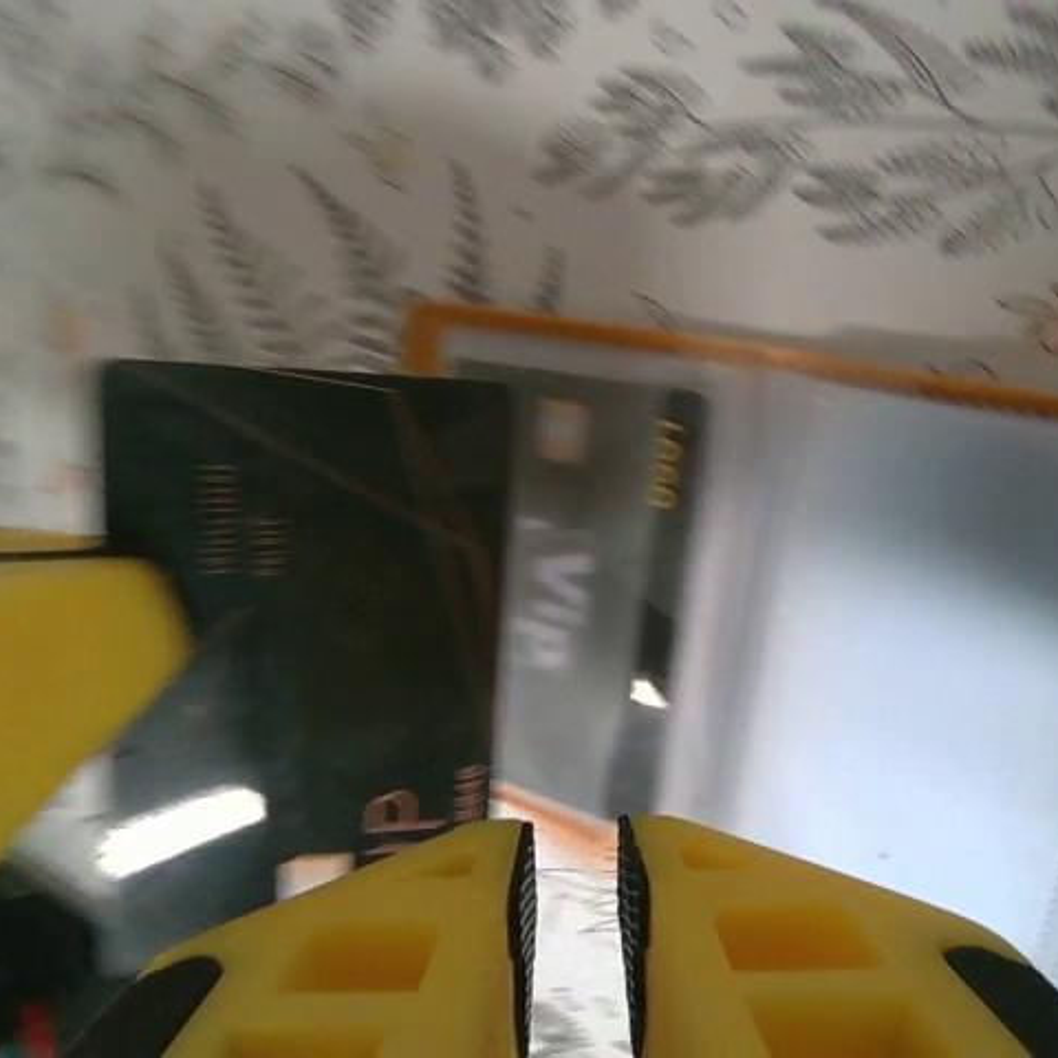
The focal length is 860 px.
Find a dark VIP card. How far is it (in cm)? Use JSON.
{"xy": [318, 512], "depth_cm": 11.5}
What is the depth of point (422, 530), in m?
0.12
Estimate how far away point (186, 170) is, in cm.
20.5
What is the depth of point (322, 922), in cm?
6.9
